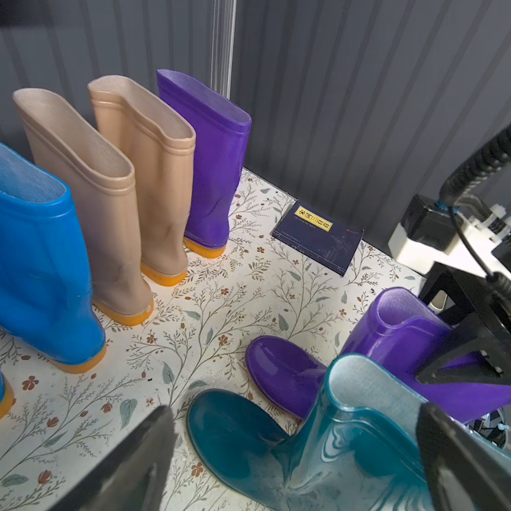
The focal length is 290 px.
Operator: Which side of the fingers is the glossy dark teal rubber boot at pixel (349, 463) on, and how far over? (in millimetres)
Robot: 39 to the right
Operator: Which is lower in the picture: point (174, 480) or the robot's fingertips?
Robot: point (174, 480)
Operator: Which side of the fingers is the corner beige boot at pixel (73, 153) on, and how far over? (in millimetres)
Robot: 195 to the left
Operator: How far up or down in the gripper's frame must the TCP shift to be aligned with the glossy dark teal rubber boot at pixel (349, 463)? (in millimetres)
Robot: 123 down
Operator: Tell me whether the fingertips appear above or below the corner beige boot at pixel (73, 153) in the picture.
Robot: below
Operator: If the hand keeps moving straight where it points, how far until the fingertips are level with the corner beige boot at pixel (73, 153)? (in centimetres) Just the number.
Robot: 20.3
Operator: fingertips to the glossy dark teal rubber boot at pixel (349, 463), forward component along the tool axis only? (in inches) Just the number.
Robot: 2.1
